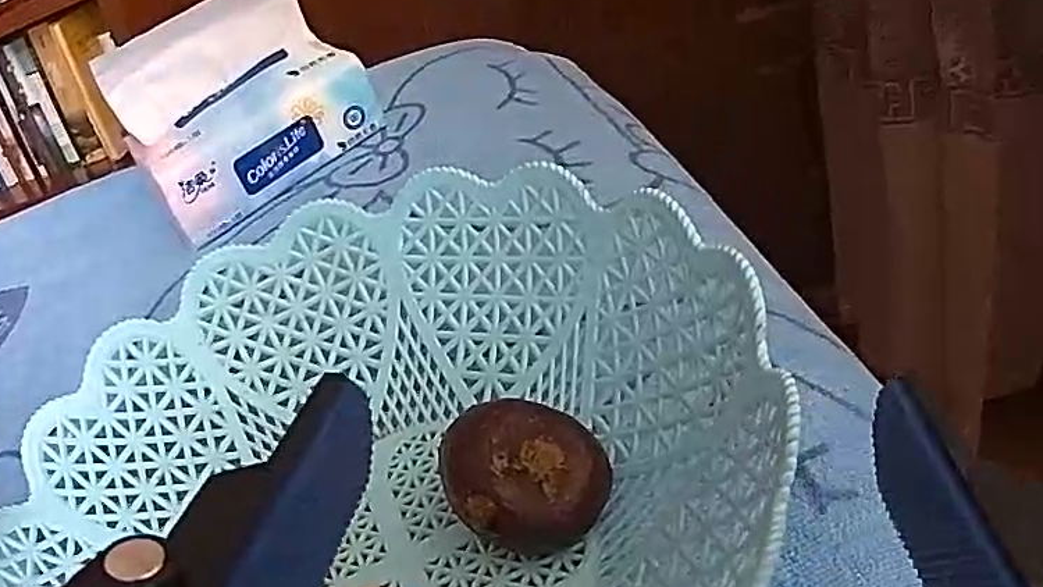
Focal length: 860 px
> Is the dark fruit located at (527, 470) narrow enough for the robot's fingers, which open to 60 mm?
yes
> So if the lattice basket located at (512, 288) were to go to where the dark fruit located at (527, 470) is, what's that move in the camera's left/right, up/down and forward/back? I need it in mm.
10 mm right / 36 mm down / 63 mm back
